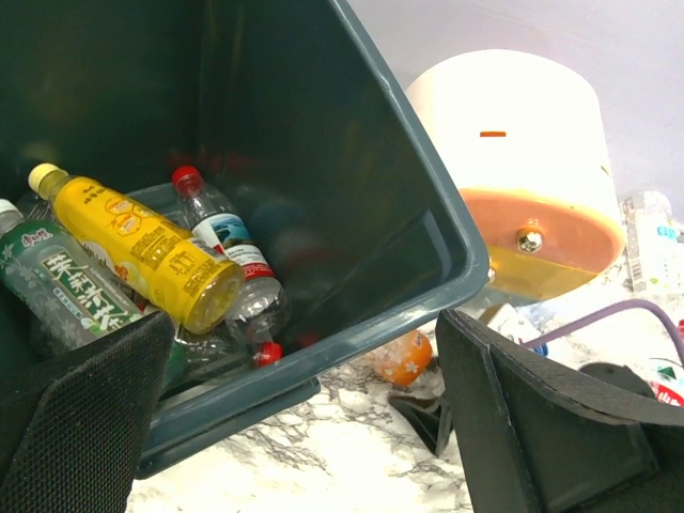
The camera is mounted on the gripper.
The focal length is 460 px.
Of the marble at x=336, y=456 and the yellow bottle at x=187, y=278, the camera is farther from the marble.
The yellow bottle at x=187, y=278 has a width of 2.2 in.
